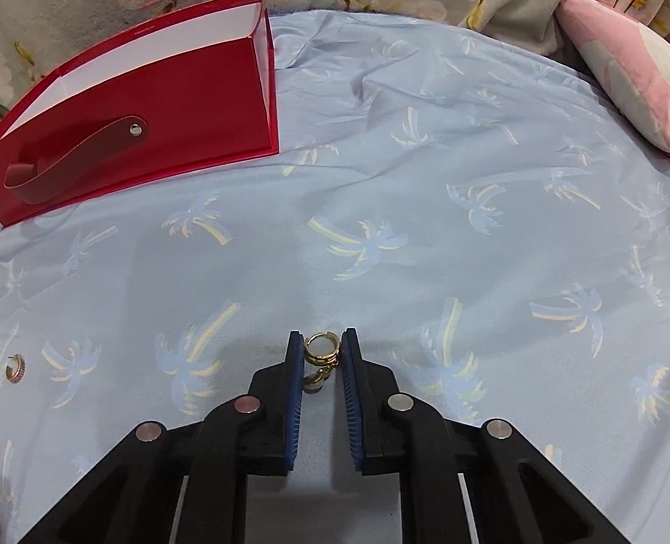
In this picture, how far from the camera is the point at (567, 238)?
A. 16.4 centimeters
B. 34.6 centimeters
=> A. 16.4 centimeters
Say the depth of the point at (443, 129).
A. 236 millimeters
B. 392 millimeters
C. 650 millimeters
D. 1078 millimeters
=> A. 236 millimeters
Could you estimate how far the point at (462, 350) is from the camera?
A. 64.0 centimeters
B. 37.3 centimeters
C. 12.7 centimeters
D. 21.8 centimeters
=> C. 12.7 centimeters
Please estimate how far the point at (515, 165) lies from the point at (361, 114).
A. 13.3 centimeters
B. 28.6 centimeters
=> A. 13.3 centimeters
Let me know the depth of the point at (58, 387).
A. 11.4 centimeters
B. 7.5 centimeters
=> A. 11.4 centimeters
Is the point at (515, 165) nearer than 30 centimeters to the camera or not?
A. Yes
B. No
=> A. Yes
